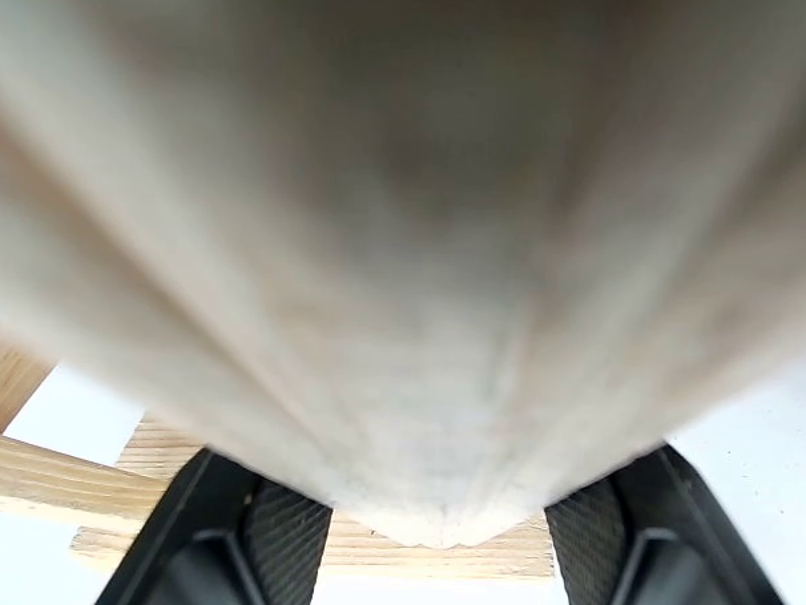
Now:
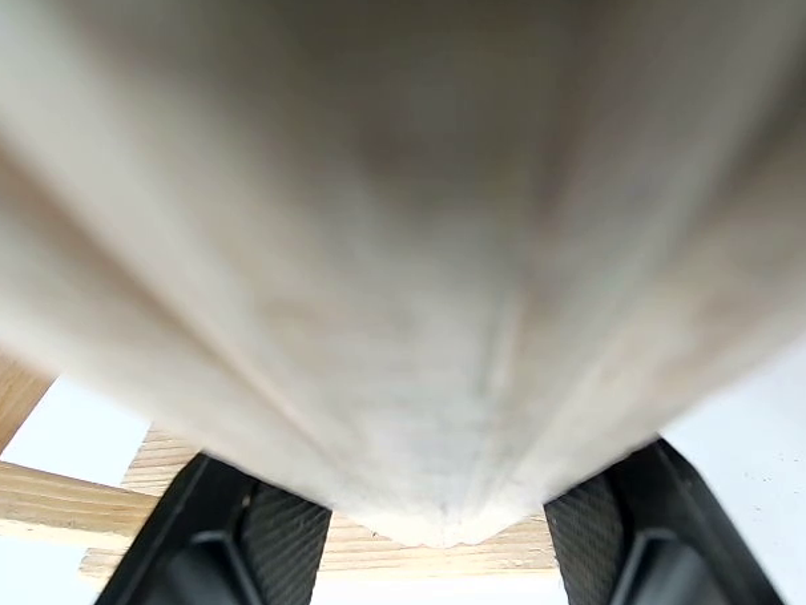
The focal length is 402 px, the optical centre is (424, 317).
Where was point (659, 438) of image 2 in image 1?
on the gripper
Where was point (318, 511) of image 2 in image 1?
on the gripper
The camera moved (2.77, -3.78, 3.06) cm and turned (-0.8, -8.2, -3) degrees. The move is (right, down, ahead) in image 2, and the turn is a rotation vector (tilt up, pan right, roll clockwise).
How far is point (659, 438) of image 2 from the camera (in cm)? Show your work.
Same point in image 1: it moves with the camera, so can't triangulate
Depth by eye ≈ 5.9 cm
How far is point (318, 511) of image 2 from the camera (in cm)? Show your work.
Same point in image 1: it moves with the camera, so can't triangulate
Depth by eye ≈ 7.5 cm
